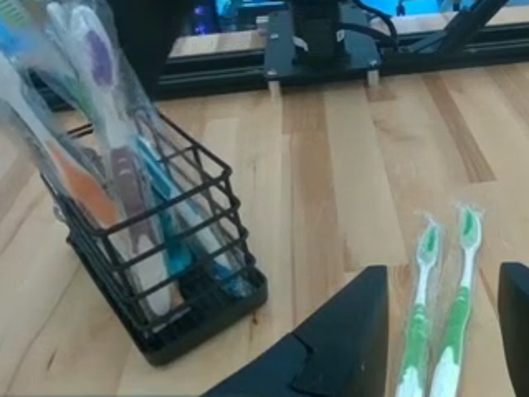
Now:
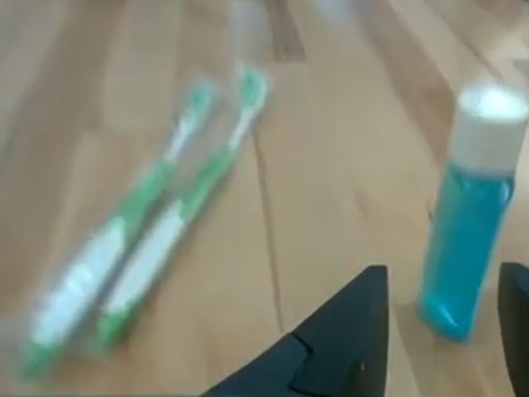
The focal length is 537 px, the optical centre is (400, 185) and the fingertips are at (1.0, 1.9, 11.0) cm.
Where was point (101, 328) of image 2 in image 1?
out of view
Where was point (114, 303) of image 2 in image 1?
out of view
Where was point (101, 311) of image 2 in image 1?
out of view
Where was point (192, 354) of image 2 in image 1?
out of view
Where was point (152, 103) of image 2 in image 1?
[386, 238]
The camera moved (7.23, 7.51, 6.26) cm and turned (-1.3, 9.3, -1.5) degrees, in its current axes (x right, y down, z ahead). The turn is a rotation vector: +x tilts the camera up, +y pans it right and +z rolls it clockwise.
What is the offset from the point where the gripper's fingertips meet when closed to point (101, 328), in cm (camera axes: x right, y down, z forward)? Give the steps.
Same point in image 1: out of view, so can't triangulate
Depth by eye ≈ 18.4 cm
Right of the camera = (x − centre x) × depth ÷ focal length = (101 − 400) × 18.4 ÷ 537 = -10.2 cm
Down from the camera = (y − centre y) × depth ÷ focal length = (328 − 185) × 18.4 ÷ 537 = 4.9 cm
Offset = (right, down, depth) − fingertips = (-10.2, 4.9, 18.4) − (1.0, 1.9, 11.0) = (-11.2, 3.0, 7.4) cm
Would closing now pinch that exact spot? no
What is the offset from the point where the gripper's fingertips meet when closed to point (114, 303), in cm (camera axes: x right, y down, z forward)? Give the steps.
Same point in image 1: out of view, so can't triangulate
Depth by eye ≈ 19.0 cm
Right of the camera = (x − centre x) × depth ÷ focal length = (114 − 400) × 19.0 ÷ 537 = -10.1 cm
Down from the camera = (y − centre y) × depth ÷ focal length = (303 − 185) × 19.0 ÷ 537 = 4.2 cm
Offset = (right, down, depth) − fingertips = (-10.1, 4.2, 19.0) − (1.0, 1.9, 11.0) = (-11.1, 2.3, 8.0) cm
Would closing now pinch that exact spot? no
